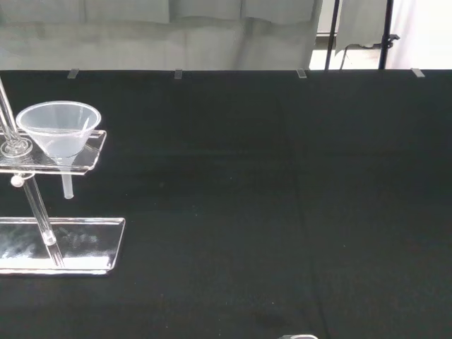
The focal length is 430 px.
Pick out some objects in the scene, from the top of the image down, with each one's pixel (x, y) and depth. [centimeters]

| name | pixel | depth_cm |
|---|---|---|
| grey curtain | [186, 34] | 114.6 |
| black metal pole | [385, 37] | 127.3 |
| clear plastic funnel | [61, 130] | 51.3 |
| clear acrylic stand | [56, 138] | 46.7 |

